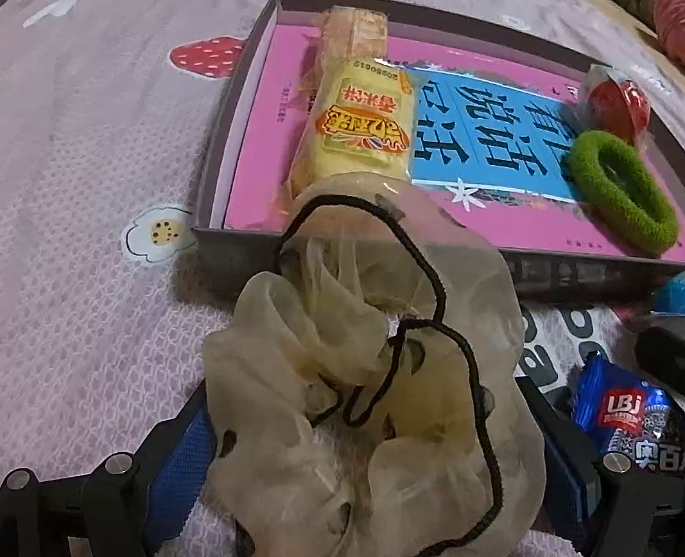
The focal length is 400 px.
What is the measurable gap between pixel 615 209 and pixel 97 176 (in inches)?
9.98

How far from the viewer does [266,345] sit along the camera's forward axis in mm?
94

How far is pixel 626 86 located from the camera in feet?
0.617

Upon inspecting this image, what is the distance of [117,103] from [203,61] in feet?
0.210

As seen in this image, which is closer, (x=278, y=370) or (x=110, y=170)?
(x=278, y=370)

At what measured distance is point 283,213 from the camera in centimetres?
15.2

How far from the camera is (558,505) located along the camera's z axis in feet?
0.219

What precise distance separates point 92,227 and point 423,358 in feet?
0.442

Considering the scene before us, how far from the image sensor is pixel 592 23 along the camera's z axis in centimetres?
44.6

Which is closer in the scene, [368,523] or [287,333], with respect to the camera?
[368,523]

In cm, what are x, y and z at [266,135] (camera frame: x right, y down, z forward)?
(-3.7, -6.7, 17.7)

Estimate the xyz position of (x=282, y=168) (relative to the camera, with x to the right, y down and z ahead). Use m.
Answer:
(-0.027, -0.047, 0.167)

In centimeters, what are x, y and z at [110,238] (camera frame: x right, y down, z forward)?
(-9.1, -1.5, 13.6)

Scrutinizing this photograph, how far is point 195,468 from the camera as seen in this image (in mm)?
85

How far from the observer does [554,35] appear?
32.6cm

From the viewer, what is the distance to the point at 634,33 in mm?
606

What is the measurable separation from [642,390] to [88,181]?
0.790ft

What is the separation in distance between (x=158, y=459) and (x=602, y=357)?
0.151m

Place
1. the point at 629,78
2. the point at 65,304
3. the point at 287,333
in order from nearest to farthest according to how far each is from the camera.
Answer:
1. the point at 287,333
2. the point at 65,304
3. the point at 629,78

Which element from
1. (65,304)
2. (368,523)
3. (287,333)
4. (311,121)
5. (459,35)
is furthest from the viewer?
(459,35)

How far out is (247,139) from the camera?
17.3 centimetres

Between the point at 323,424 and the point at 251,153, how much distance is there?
0.120m

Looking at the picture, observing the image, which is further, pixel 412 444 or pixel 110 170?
pixel 110 170
